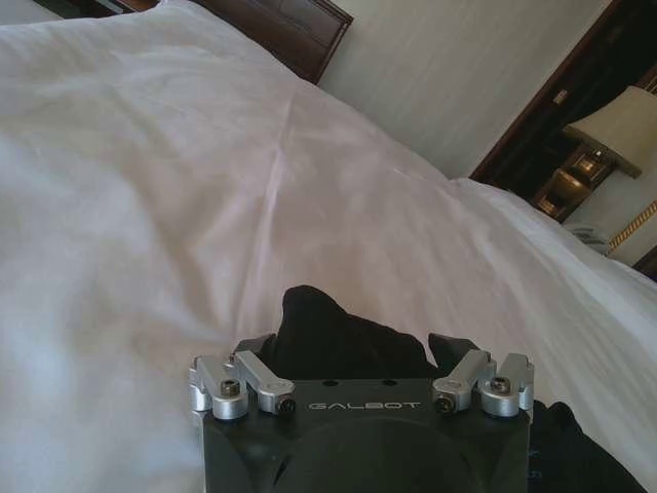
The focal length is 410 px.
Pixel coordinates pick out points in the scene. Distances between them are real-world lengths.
straight-line distance pixel (428, 118) to pixel (533, 172) - 964 mm
extra camera distance pixel (533, 172) compared to pixel (384, 19) - 448 mm
measured depth of pixel (613, 417) - 435 mm
camera-to-pixel (336, 102) distance - 1037 mm
camera-to-pixel (428, 118) distance - 3210 mm
camera depth of pixel (477, 326) - 417 mm
